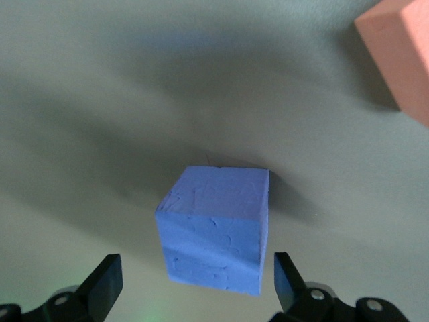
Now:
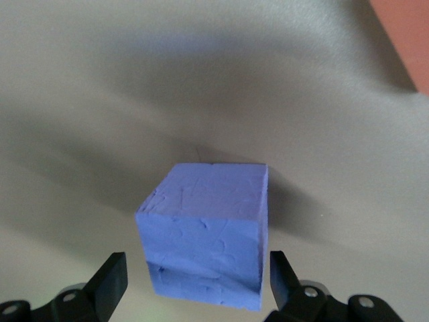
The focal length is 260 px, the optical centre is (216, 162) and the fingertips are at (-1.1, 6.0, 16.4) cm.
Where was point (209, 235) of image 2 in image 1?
[218, 231]
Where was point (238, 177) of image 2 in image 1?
[243, 180]
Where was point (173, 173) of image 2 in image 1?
[185, 175]
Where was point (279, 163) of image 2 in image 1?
[280, 167]
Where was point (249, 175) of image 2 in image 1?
[252, 179]
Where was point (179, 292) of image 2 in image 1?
[190, 278]
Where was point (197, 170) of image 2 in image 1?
[206, 172]
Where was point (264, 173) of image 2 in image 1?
[266, 177]
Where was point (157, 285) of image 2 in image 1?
[171, 272]
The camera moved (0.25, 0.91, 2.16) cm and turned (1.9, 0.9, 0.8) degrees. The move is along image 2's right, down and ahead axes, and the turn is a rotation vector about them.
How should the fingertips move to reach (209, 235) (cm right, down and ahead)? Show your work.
Match in image 1: (218, 231)
Lens distortion: small
Corrected for the turn = (218, 231) rotated by (-1.9, -0.9, -0.8) degrees = (215, 240)
Disparity in x = 215 - 209 = 6 px, too small to triangulate
Depth by eye ≈ 12.4 cm
Right of the camera = (x - centre x) × depth / focal length = (209 - 216) × 12.4 / 260 = -0.3 cm
Down from the camera = (y - centre y) × depth / focal length = (235 - 162) × 12.4 / 260 = 3.5 cm
Offset = (right, down, depth) - fingertips = (-0.3, 3.5, 12.4) - (-1.1, 6.0, 16.4) = (0.8, -2.5, -4.0) cm
Would closing now pinch that exact spot? no
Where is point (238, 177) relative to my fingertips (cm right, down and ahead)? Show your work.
Match in image 1: (243, 180)
Lens distortion: small, but the shift is too small to rely on once the turn is undone
Depth by eye ≈ 14.9 cm
Right of the camera = (x - centre x) × depth / focal length = (238 - 216) × 14.9 / 260 = 1.3 cm
Down from the camera = (y - centre y) × depth / focal length = (177 - 162) × 14.9 / 260 = 0.9 cm
Offset = (right, down, depth) - fingertips = (1.3, 0.9, 14.9) - (-1.1, 6.0, 16.4) = (2.4, -5.1, -1.5) cm
Would closing now pinch that exact spot? no
